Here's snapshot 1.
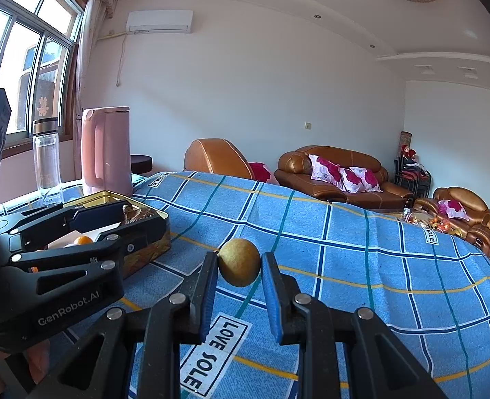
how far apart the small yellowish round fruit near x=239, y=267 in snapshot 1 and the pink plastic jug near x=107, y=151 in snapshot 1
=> 42 cm.
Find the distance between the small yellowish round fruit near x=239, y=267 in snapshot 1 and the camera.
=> 11 cm.
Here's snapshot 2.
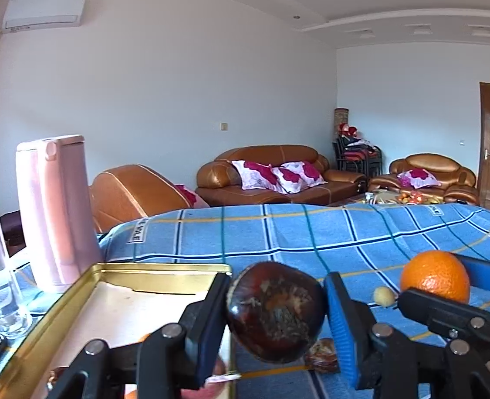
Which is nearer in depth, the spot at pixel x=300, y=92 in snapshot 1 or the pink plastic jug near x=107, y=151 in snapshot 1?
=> The pink plastic jug near x=107, y=151 in snapshot 1.
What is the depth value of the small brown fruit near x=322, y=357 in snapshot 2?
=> 19 cm.
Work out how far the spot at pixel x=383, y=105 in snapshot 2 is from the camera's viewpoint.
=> 379 cm.
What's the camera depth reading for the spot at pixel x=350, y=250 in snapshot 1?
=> 31 cm.
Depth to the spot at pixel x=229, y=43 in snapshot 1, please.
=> 207 cm.
